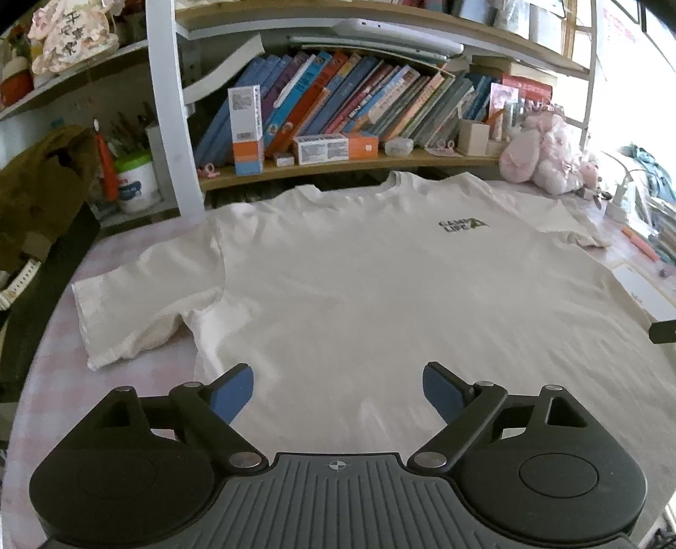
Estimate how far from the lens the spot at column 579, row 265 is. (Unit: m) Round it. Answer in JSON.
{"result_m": 0.34}
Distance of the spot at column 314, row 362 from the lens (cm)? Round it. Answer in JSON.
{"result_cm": 24}
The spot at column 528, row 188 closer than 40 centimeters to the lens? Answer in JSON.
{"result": false}
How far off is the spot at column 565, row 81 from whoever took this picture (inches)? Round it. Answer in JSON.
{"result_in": 22}
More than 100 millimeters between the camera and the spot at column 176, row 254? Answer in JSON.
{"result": true}
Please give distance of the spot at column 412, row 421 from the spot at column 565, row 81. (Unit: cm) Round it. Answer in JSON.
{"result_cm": 95}
